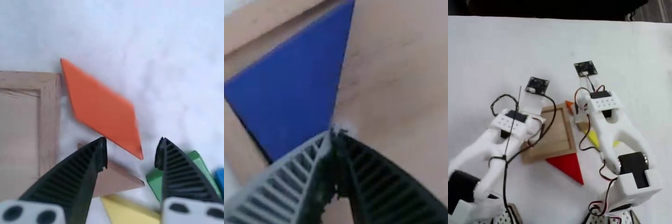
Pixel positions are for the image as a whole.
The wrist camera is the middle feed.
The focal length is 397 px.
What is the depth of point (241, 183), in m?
0.130
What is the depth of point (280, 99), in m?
0.124
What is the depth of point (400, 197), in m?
0.097
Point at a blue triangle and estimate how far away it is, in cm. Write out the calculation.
Position in the image: (293, 84)
Opposite edges: (284, 41), (333, 112)
Apparent span = √((333 - 284)² + (112 - 41)²) = 86 px
Real span ≈ 2.7 cm
Depth = focal length × real span / apparent span = 397 × 2.7 / 86 = 12.5 cm
